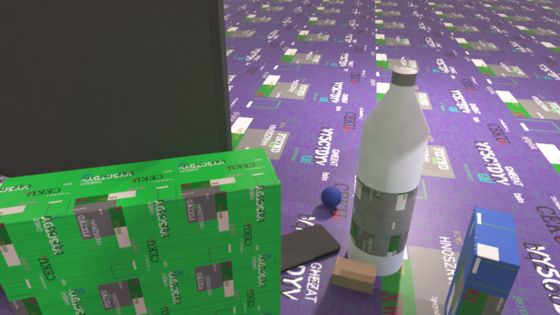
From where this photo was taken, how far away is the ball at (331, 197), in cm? 74 centimetres
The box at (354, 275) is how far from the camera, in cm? 59 centimetres
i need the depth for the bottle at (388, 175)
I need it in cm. 53 centimetres
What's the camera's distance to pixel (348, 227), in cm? 72 centimetres
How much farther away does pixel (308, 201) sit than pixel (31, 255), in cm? 53 centimetres
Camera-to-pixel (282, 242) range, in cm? 67 centimetres
